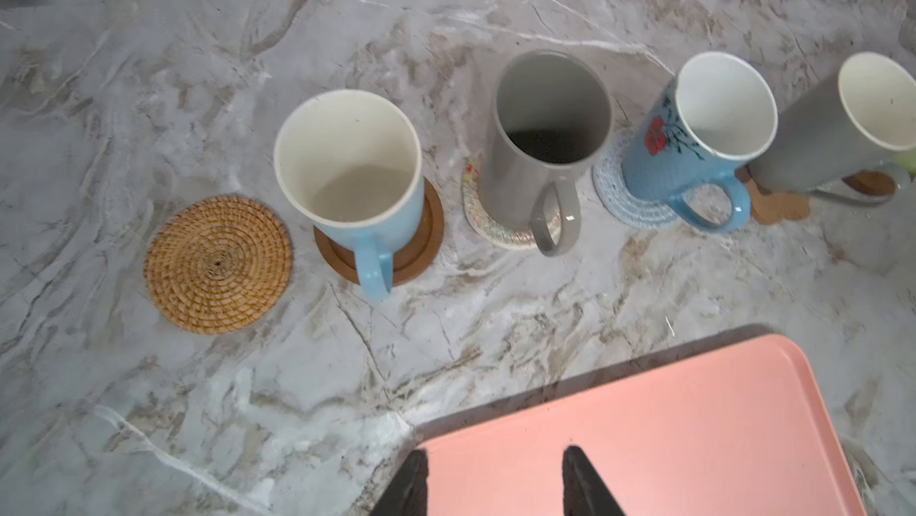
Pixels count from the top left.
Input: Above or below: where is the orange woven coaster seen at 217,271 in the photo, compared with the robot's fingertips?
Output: Above.
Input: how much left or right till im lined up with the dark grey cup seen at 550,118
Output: Right by 4.9cm.
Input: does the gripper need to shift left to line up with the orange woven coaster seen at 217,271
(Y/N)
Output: Y.
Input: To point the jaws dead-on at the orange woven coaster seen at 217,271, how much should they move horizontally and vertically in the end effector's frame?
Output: Left by 22.2cm, down by 3.9cm.
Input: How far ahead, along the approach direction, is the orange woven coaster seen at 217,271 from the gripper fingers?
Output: 19.7cm.
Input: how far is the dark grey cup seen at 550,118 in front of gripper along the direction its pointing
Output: 23.6cm.
